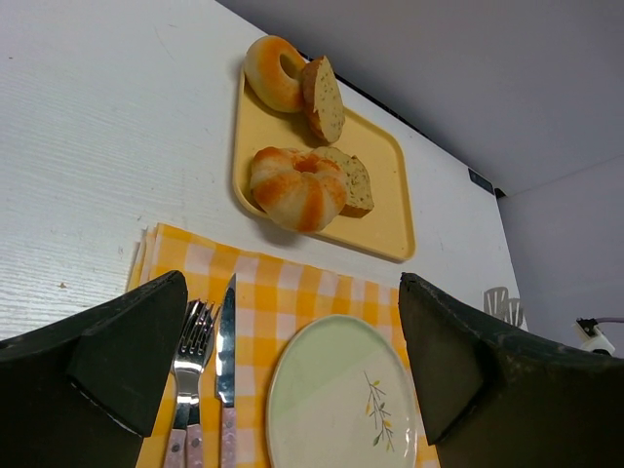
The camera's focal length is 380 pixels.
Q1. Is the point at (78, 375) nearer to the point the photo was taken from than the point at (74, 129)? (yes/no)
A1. Yes.

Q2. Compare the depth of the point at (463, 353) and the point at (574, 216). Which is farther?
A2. point at (574, 216)

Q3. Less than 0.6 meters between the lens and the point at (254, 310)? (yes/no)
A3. Yes.

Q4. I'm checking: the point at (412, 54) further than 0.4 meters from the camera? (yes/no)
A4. Yes.

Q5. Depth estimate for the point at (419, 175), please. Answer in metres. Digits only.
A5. 0.680

